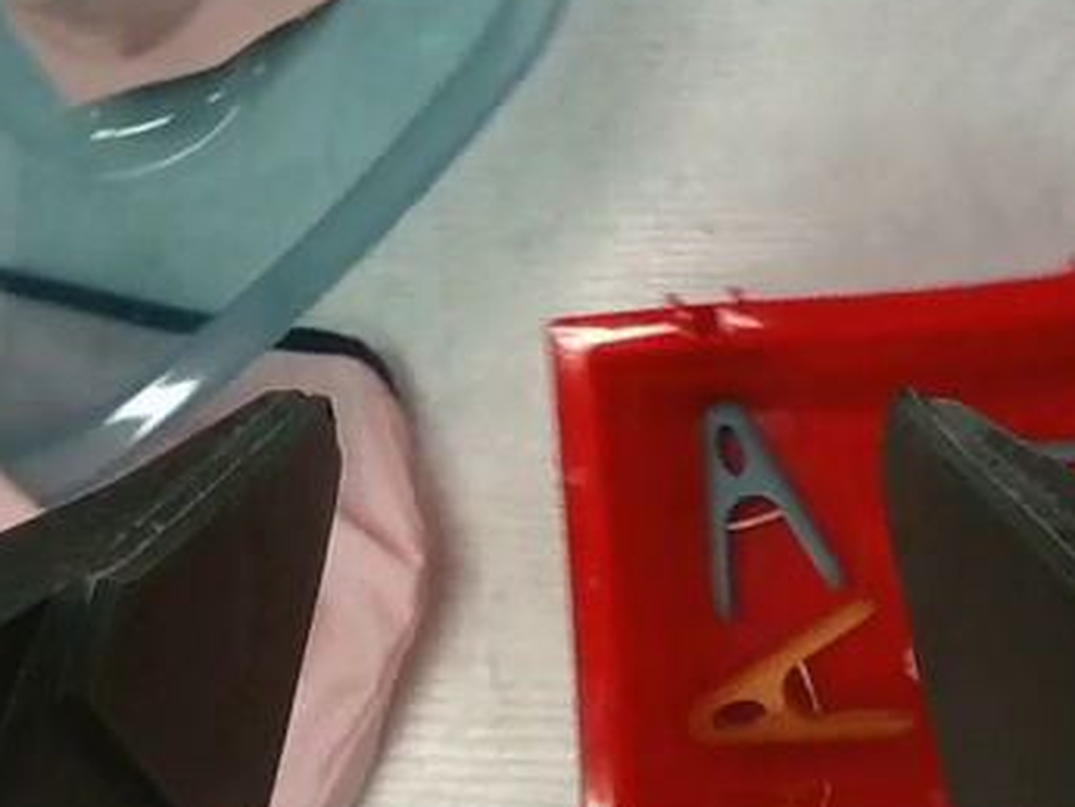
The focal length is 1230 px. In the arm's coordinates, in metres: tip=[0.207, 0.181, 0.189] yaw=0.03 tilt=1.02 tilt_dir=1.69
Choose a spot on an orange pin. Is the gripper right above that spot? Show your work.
Orange pin: pixel (786, 693)
Where the gripper would land: (676, 418)
Gap right in the image ≈ 0.026 m
Gap up in the image ≈ -0.070 m
Image right, in the arm's axes = (cos(yaw), sin(yaw)) = (cos(0.03), sin(0.03)) = (1.000, 0.030)
Image up, in the arm's axes = (-sin(yaw), cos(yaw)) = (-0.030, 1.000)
Move = gap right × image right + gap up × image up = 0.026 × (1.000, 0.030) + (-0.070) × (-0.030, 1.000) = (0.028, -0.069) m
Goal = tip + move = (0.207, 0.181) + (0.028, -0.069) = (0.235, 0.112) m
Distance to move = √(0.028² + (-0.069)²) = 0.074 m
Lined up (within 0.02 m)? 0.074 ≥ 0.02, so no
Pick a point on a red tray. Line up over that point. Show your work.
Red tray: pixel (646, 786)
Where the gripper would land: (676, 418)
Gap right in the image ≈ -0.004 m
Gap up in the image ≈ -0.078 m
Image right, in the arm's axes = (cos(yaw), sin(yaw)) = (cos(0.03), sin(0.03)) = (1.000, 0.030)
Image up, in the arm's axes = (-sin(yaw), cos(yaw)) = (-0.030, 1.000)
Move = gap right × image right + gap up × image up = -0.004 × (1.000, 0.030) + (-0.078) × (-0.030, 1.000) = (-0.002, -0.078) m
Goal = tip + move = (0.207, 0.181) + (-0.002, -0.078) = (0.205, 0.103) m
Distance to move = √((-0.002)² + (-0.078)²) = 0.078 m
Lined up before the move (within 0.02 m)? 0.078 ≥ 0.02, so no
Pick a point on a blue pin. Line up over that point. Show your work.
Blue pin: pixel (733, 500)
Where the gripper would land: (676, 418)
Gap right in the image ≈ 0.013 m
Gap up in the image ≈ -0.021 m
Image right, in the arm's axes = (cos(yaw), sin(yaw)) = (cos(0.03), sin(0.03)) = (1.000, 0.030)
Image up, in the arm's axes = (-sin(yaw), cos(yaw)) = (-0.030, 1.000)
Move = gap right × image right + gap up × image up = 0.013 × (1.000, 0.030) + (-0.021) × (-0.030, 1.000) = (0.014, -0.021) m
Goal = tip + move = (0.207, 0.181) + (0.014, -0.021) = (0.221, 0.160) m
Distance to move = √(0.014² + (-0.021)²) = 0.025 m
Lined up before the move (within 0.02 m)? 0.025 ≥ 0.02, so no
